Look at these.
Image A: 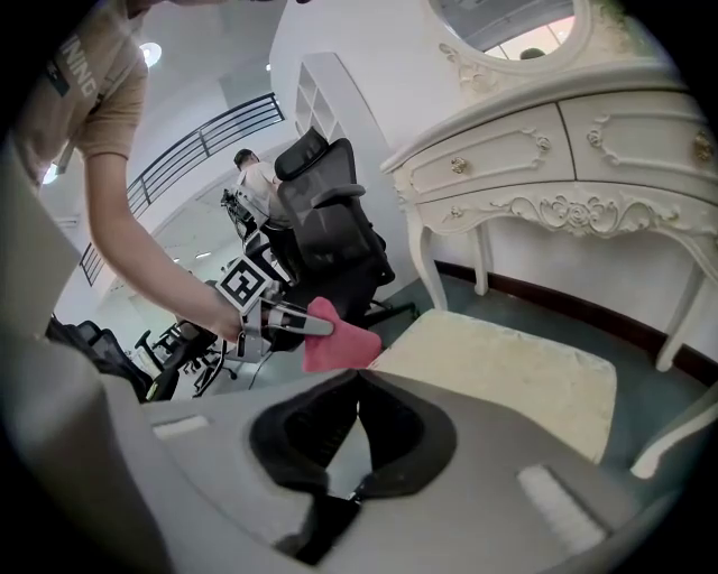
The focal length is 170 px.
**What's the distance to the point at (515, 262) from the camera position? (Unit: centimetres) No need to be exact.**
66

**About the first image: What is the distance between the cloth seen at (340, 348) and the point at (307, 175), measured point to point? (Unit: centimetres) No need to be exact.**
91

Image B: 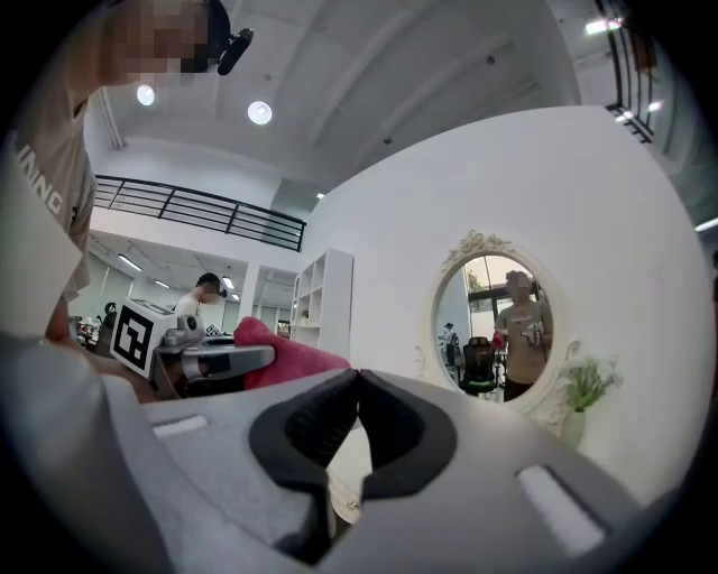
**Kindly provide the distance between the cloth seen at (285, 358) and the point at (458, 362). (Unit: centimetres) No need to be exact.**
74

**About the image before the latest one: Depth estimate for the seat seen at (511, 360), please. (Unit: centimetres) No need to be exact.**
17

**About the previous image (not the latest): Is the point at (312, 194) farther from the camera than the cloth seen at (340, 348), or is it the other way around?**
point at (312, 194)

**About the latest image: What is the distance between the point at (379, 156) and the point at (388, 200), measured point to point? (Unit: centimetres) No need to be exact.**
402

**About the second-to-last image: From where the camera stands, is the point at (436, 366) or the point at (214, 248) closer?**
point at (436, 366)

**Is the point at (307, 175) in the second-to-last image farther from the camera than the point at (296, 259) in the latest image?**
no

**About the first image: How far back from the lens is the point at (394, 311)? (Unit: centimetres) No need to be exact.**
99

